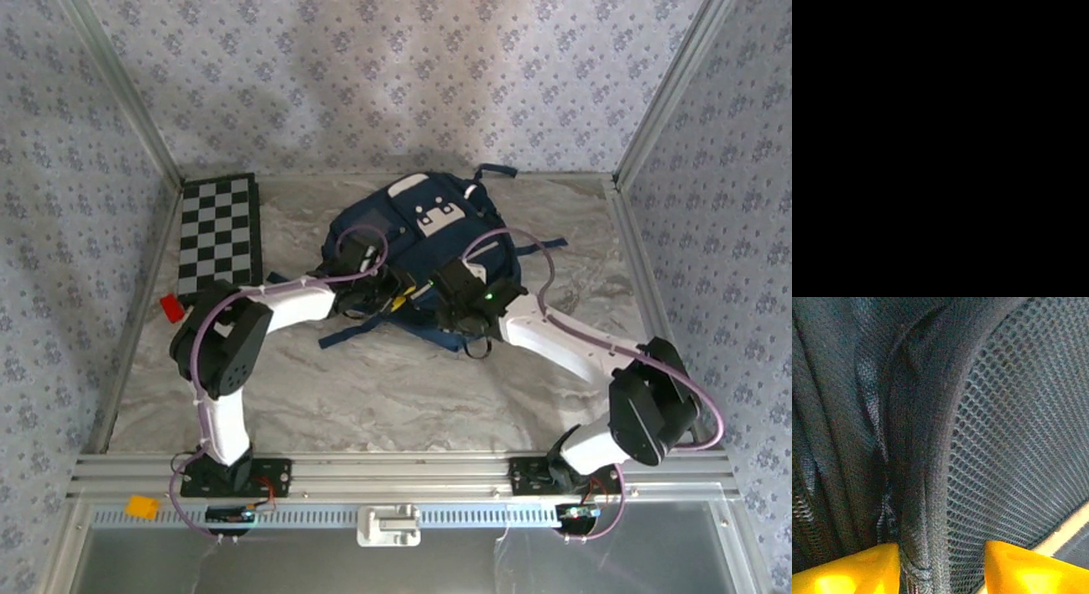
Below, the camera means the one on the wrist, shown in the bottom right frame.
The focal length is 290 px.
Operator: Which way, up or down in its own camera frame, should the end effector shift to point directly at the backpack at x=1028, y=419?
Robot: up
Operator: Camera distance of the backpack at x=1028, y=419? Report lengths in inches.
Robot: 3.4 in
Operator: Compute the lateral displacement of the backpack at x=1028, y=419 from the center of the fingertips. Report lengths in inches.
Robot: right 1.1 in
